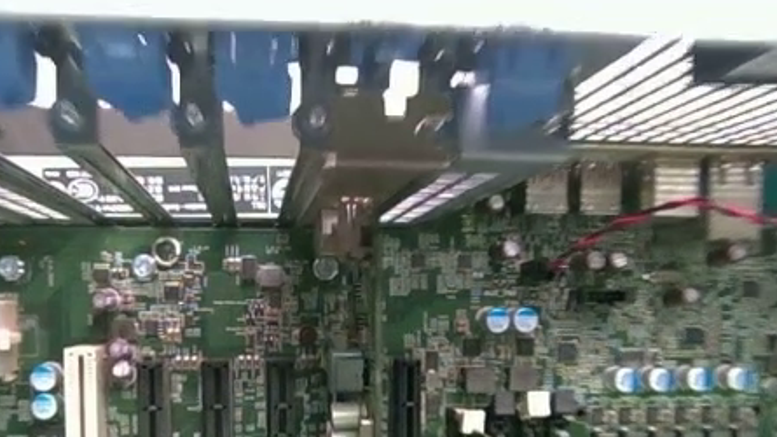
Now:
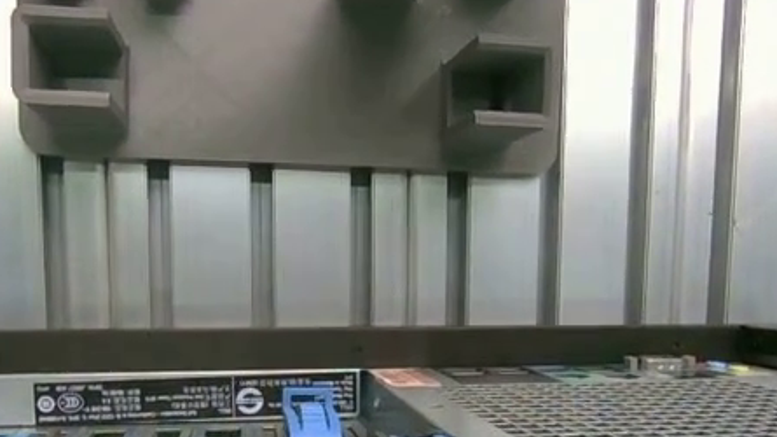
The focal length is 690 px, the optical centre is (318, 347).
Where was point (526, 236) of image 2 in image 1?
hidden
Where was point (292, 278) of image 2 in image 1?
hidden
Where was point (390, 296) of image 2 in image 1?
hidden
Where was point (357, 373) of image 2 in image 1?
hidden
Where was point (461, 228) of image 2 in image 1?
hidden
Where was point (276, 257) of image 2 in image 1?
hidden
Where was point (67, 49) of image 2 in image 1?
out of view
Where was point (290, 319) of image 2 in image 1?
hidden
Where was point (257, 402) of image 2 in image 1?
hidden
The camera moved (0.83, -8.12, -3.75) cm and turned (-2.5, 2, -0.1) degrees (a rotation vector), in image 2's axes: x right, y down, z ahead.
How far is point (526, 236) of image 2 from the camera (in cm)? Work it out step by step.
Same point in image 1: hidden, so can't triangulate
Estimated depth ≈ 28.7 cm
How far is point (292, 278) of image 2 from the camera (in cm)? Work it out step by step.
Same point in image 1: hidden, so can't triangulate
Estimated depth ≈ 27.5 cm
